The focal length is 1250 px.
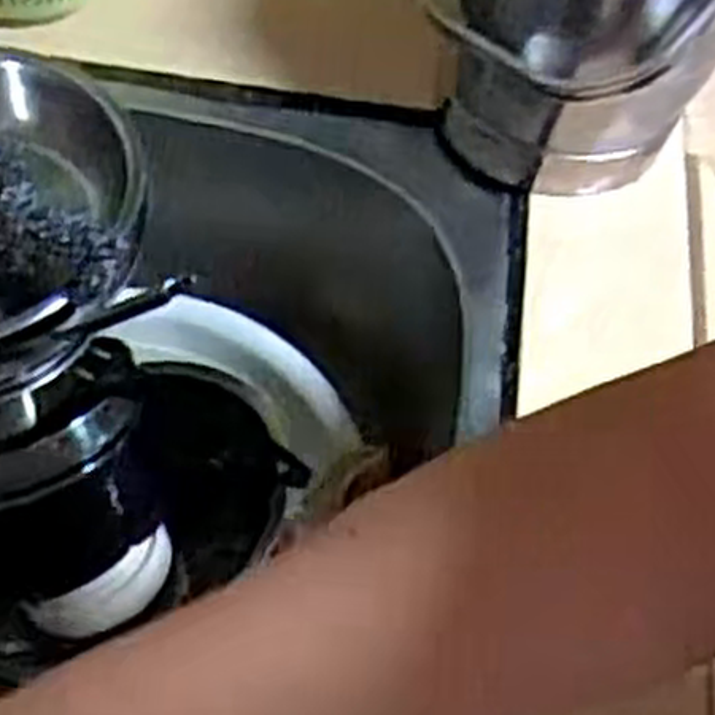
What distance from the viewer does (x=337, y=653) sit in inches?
11.95

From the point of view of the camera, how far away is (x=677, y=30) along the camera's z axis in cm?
58.7

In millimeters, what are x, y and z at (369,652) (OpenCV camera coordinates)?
(2, 73, 309)

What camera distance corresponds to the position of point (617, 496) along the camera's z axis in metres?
0.328

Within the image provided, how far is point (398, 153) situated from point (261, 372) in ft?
0.491

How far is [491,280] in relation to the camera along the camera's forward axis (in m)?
0.735

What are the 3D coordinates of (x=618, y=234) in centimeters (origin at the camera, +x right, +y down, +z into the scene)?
(14.6, -7.0, 74.3)

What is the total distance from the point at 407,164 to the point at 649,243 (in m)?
0.147

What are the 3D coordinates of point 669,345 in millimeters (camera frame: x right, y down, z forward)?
(182, -7, 775)

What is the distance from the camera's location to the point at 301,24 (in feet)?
2.787

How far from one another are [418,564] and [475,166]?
41.8 cm

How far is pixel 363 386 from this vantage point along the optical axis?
0.812m

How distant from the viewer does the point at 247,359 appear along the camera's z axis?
2.447 ft

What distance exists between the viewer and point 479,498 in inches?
12.95

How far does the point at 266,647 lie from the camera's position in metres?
0.293
